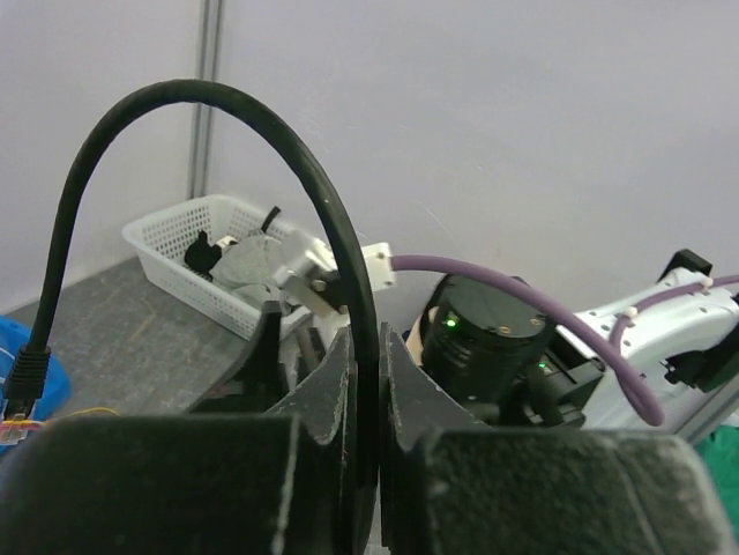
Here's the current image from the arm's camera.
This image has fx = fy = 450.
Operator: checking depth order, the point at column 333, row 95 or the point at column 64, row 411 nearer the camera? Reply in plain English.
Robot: Of the two, the point at column 333, row 95 and the point at column 64, row 411, the one nearest the camera is the point at column 64, row 411.
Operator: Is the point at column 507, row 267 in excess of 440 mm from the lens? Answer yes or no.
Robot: Yes
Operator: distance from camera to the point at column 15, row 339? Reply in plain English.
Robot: The camera depth at the point at column 15, row 339 is 529 mm.
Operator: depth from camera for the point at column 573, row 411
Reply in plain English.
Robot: The point at column 573, row 411 lies at roughly 298 mm from the camera.
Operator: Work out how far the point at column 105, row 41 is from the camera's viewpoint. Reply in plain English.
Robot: Along the camera's viewing axis, the point at column 105, row 41 is 647 mm out.
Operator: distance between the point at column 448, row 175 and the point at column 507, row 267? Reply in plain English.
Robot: The segment joining the point at column 448, row 175 and the point at column 507, row 267 has a length of 185 mm.
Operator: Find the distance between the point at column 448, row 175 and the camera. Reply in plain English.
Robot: The camera is separated from the point at column 448, row 175 by 738 mm.
